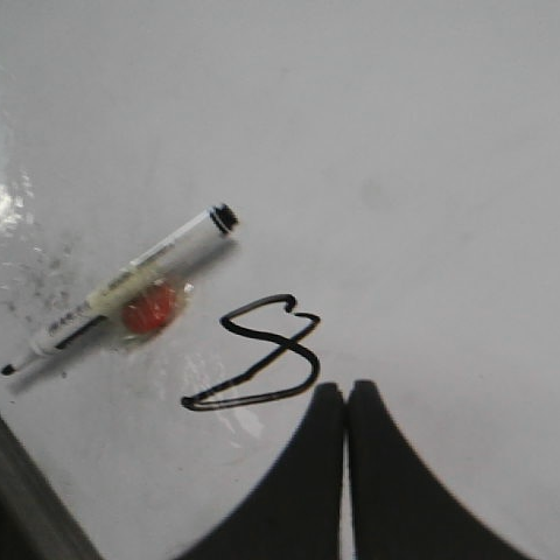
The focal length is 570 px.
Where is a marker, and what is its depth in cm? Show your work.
Pixel: (207, 232)
Edges: (2, 374), (233, 213)
Apparent size = √((233 − 2)² + (374 − 213)²) = 282 px
Physical size ≈ 14.6 cm
Distance = focal length × physical size ÷ apparent size = 570 × 14.6 ÷ 282 = 29.5 cm
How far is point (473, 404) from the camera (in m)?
0.228
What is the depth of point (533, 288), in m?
0.239
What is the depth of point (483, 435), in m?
0.221
